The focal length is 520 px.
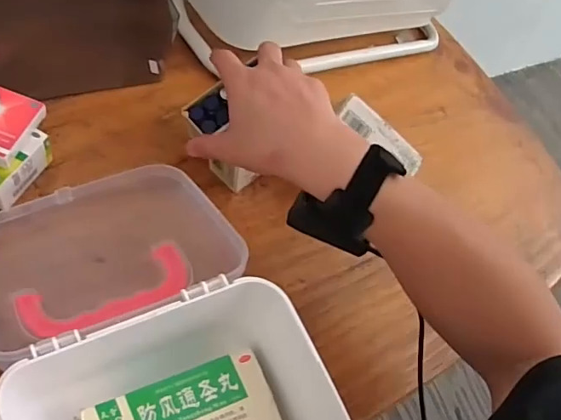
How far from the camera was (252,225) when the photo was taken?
0.531 meters

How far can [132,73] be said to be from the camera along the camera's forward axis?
57.4cm

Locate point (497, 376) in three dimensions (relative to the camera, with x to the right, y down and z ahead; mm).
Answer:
(175, 121, 367)

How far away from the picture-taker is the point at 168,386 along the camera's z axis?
1.236ft

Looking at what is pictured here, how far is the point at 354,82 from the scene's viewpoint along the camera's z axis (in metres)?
0.717

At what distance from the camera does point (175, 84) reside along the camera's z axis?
58.4cm

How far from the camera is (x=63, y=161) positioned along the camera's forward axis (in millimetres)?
491

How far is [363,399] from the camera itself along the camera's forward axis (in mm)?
449

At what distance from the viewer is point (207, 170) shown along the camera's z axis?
52.7 centimetres

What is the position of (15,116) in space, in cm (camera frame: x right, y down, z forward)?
(-24.1, -9.1, 43.6)

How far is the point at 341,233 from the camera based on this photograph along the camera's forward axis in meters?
0.401
